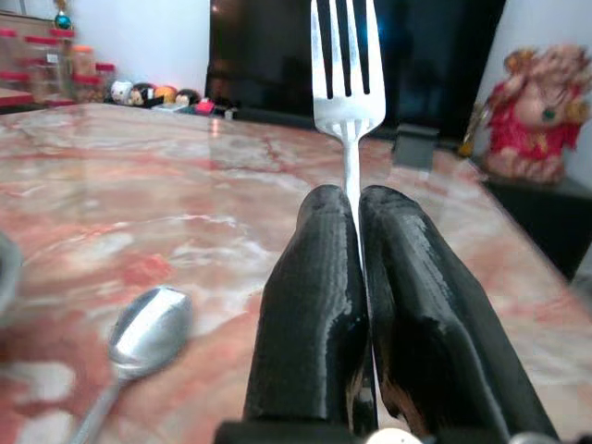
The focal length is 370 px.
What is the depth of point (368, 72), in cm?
12.0
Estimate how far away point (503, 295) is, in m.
0.30
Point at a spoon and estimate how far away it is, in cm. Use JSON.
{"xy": [151, 332], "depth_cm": 19.5}
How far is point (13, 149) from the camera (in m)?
0.52
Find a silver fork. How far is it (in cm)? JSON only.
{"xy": [346, 117], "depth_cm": 11.6}
